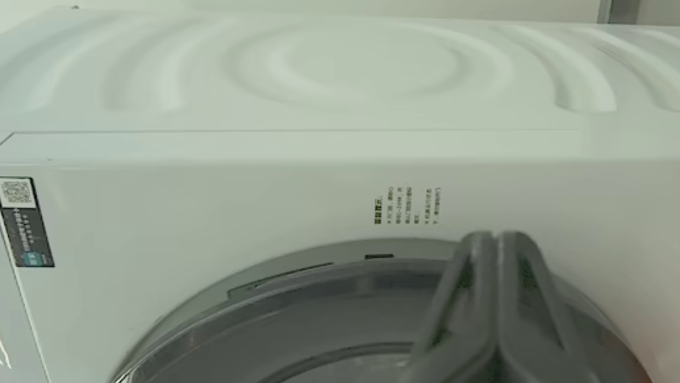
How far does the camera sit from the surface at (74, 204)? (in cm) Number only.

44.4

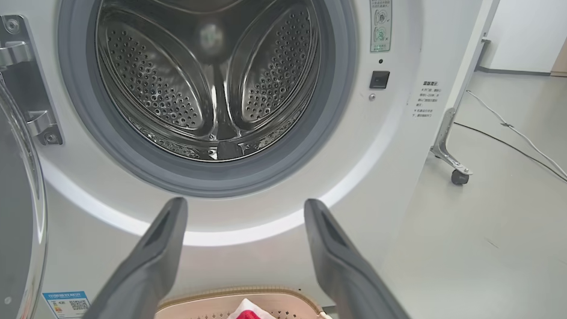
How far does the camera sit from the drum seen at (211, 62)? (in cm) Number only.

66.1

